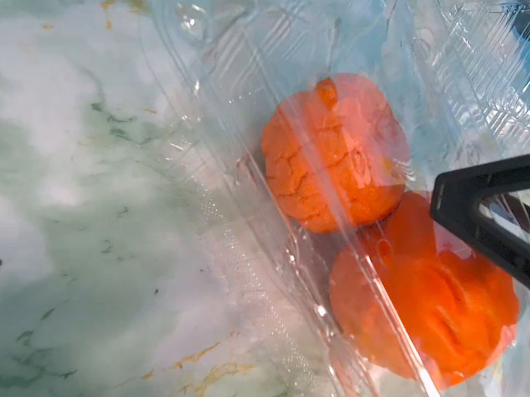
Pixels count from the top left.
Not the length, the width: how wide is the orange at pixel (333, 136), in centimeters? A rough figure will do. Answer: 6 cm
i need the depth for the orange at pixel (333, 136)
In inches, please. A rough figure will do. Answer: 6 in
